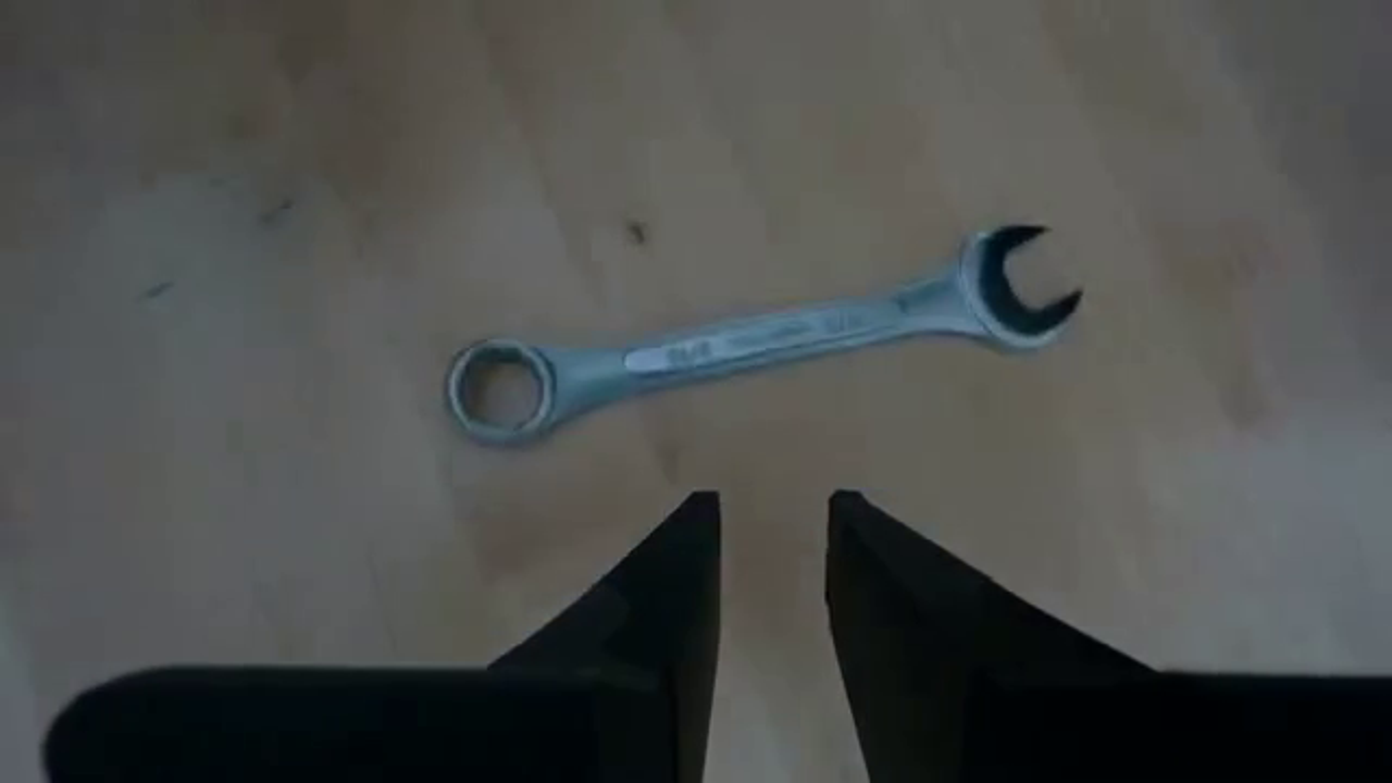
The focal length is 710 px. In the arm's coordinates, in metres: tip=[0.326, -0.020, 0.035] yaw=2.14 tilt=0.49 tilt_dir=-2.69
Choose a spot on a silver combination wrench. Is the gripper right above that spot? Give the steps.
Silver combination wrench: at (751, 344)
Spot straight below the gripper: (738, 506)
Offset right in the image ≈ 0.002 m
Offset up in the image ≈ 0.035 m
Image right, in the arm's axes = (cos(yaw), sin(yaw)) = (cos(2.14), sin(2.14)) = (-0.539, 0.842)
Image up, in the arm's axes = (-sin(yaw), cos(yaw)) = (-0.842, -0.539)
Move = offset right * image right + offset up * image up = 0.002 * (-0.539, 0.842) + 0.035 * (-0.842, -0.539) = (-0.031, -0.017) m
New position = tip + move = (0.326, -0.020) + (-0.031, -0.017) = (0.295, -0.037) m
Distance to move = sqrt((-0.031)^2 + (-0.017)^2) = 0.035 m
Lined up (within 0.02 m)? 0.035 >= 0.02, so no
